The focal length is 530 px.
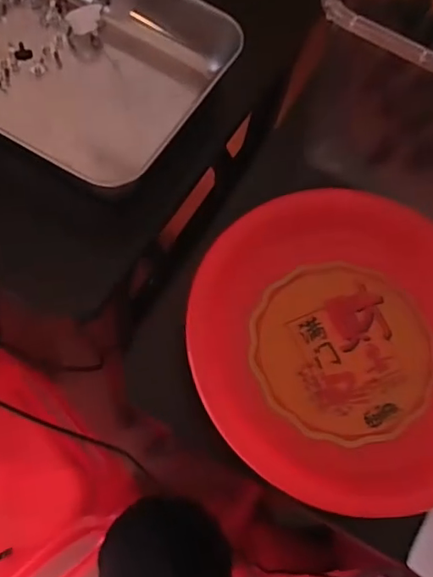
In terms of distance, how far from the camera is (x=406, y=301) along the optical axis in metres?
0.408

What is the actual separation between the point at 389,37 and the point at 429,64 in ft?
0.089

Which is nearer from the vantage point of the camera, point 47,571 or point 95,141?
point 95,141

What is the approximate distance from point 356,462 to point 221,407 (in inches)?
3.92

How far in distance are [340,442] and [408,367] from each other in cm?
7.9

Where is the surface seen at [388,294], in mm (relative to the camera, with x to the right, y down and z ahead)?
(129, 6, 409)

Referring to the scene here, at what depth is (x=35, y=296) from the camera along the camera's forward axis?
462 millimetres

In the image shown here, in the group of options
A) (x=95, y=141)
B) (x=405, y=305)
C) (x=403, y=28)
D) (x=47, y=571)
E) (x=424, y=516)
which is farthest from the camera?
(x=47, y=571)

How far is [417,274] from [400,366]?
0.240 ft

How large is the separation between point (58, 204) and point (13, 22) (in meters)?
0.171

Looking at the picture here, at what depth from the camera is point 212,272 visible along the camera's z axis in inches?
14.87

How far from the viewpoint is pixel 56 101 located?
464 millimetres

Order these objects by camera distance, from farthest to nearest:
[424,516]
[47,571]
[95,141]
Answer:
[47,571]
[95,141]
[424,516]

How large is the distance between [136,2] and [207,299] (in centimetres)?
29.8

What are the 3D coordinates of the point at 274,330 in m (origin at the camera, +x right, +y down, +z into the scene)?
(0.041, 0.032, 0.384)

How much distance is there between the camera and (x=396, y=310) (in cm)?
40.4

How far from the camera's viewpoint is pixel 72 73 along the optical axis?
47.3 centimetres

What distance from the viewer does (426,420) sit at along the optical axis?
1.213 ft

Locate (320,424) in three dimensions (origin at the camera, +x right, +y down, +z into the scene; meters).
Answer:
(0.071, 0.094, 0.363)

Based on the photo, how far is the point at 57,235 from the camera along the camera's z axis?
46.1 cm

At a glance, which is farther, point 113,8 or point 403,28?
point 403,28

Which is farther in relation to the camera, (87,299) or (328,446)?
(87,299)

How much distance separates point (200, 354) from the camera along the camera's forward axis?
13.84 inches
